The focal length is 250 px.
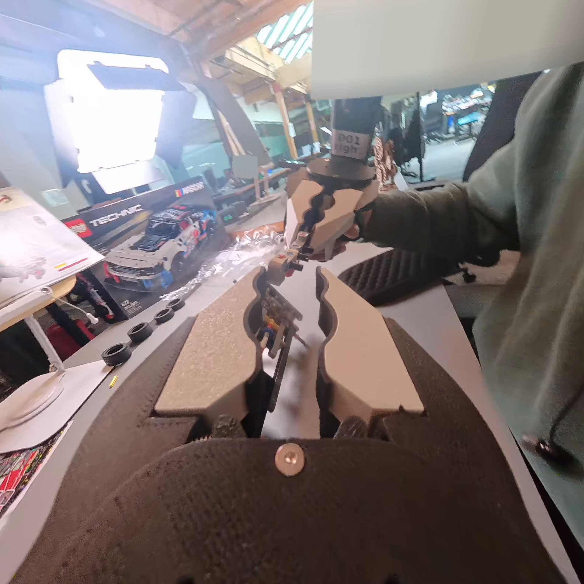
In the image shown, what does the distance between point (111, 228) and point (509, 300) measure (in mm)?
750

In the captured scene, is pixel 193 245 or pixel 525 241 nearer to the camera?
pixel 525 241

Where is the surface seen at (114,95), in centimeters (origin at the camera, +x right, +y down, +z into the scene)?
(-37.3, -41.4, 51.6)

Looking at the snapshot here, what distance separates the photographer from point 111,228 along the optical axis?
58.6 centimetres

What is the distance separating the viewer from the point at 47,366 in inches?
46.12

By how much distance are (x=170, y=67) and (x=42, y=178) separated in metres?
2.83

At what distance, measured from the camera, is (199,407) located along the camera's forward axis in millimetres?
64

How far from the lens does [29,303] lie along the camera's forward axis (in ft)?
1.26

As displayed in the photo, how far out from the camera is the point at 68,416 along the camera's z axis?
0.37 m

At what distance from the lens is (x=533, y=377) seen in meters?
0.18

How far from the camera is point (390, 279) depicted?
0.39 meters

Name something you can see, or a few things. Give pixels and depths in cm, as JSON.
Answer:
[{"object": "stand", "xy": [44, 342], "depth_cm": 44.8}, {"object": "beam", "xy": [278, 268], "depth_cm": 15.0}, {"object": "black frame assembly", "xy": [279, 363], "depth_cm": 28.0}]

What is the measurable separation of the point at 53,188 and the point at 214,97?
4313 mm

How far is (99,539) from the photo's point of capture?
4.0cm

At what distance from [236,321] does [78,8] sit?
5.56 m

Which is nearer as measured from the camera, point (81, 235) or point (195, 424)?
point (195, 424)

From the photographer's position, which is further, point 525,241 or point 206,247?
point 206,247

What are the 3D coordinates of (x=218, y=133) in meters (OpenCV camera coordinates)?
(-1.277, -2.752, 4.258)
